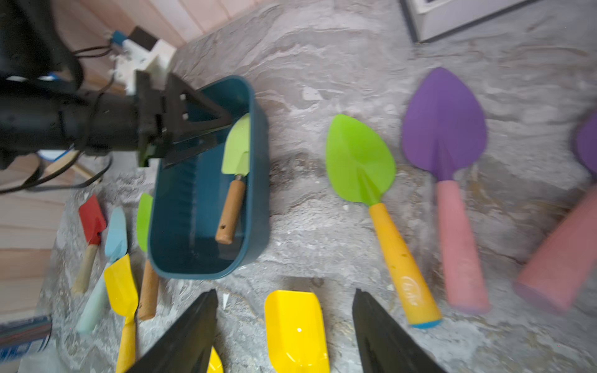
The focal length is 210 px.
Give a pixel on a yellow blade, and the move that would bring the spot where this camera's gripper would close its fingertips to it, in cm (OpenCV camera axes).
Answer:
(295, 330), offset (1.0, 10.0, 13.5)

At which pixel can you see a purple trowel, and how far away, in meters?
[449,154], 0.212 meters

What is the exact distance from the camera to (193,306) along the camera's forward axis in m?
0.082

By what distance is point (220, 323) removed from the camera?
279 millimetres

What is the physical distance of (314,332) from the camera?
0.217 meters

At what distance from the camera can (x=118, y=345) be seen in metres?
0.347

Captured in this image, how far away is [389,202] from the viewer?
0.230m

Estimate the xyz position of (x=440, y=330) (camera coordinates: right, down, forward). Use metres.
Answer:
(0.139, 0.123, 0.188)

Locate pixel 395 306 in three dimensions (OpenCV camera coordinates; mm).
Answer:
(108, 113, 205)

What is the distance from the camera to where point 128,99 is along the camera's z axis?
209 millimetres

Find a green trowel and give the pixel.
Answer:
[371, 193]

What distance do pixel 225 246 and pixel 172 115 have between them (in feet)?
0.579

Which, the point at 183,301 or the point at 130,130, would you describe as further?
the point at 183,301

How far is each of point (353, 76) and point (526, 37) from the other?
171 millimetres

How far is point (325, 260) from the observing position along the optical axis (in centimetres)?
24.3

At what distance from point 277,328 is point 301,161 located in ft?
0.625

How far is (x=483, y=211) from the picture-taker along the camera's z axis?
0.195m

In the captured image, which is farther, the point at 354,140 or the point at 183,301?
the point at 183,301

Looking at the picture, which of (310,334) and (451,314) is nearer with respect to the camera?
(451,314)

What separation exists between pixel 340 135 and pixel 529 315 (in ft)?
0.723
